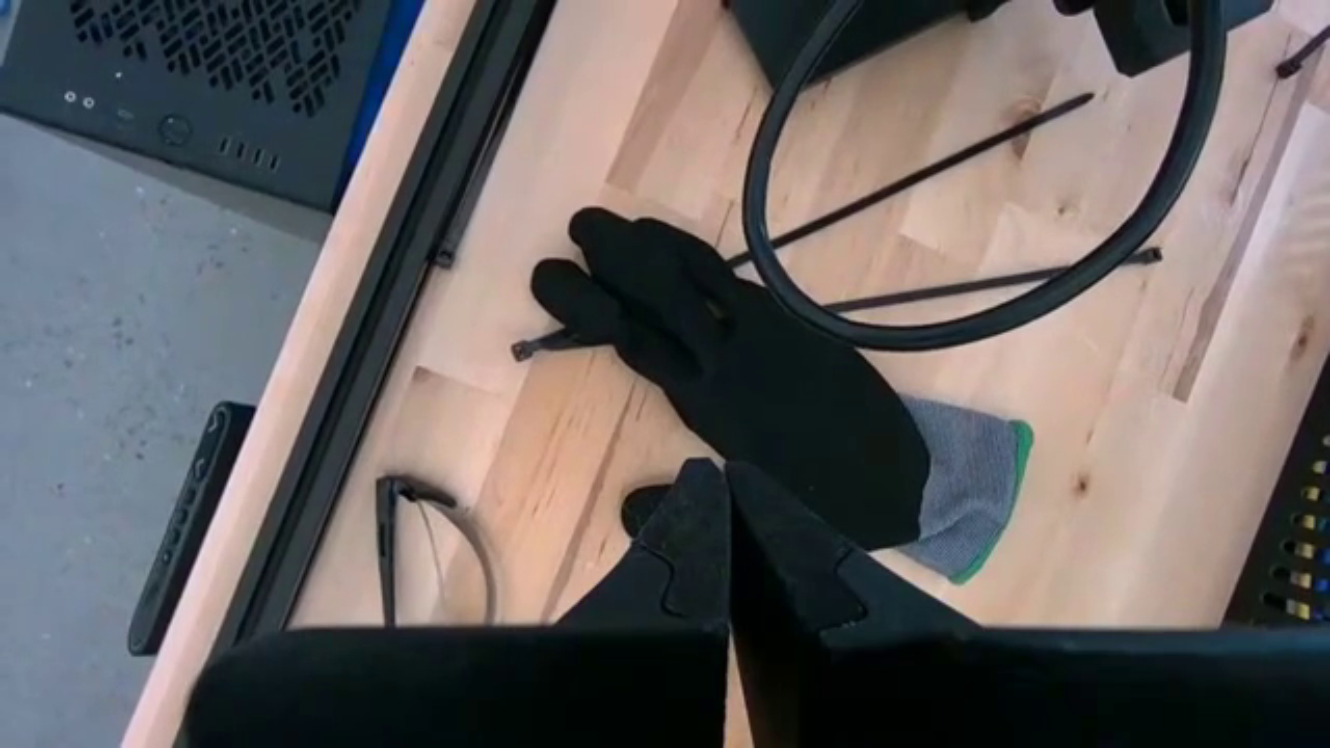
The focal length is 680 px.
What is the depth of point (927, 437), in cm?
31.4
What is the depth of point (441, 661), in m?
0.034
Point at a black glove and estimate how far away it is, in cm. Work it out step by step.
Location: (778, 393)
Edge pixels: (584, 257), (921, 497)
Size in pixels = √((921 − 584)² + (497 − 257)²) = 414 px
Real size ≈ 18.6 cm
Depth = focal length × real size / size in pixels = 680 × 18.6 / 414 = 30.6 cm
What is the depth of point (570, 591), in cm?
29.9
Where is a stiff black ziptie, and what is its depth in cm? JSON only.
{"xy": [1027, 125], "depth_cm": 32.2}
